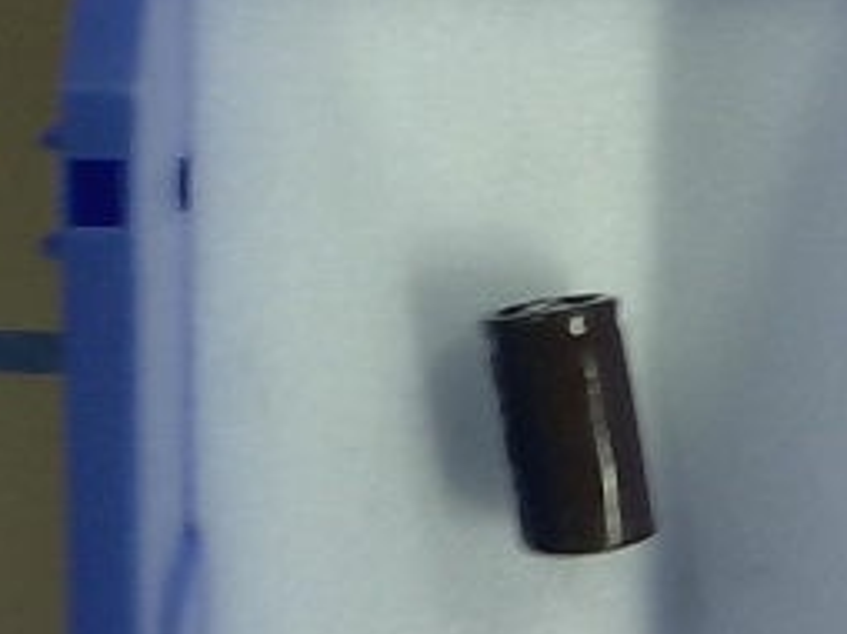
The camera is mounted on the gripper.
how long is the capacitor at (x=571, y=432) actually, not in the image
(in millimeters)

Around 56mm

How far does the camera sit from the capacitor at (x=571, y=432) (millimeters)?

Around 334mm

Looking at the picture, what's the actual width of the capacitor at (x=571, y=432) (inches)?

Around 1.1in

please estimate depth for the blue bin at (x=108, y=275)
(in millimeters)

Around 246mm

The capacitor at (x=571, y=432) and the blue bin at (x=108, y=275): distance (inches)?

Around 5.0in

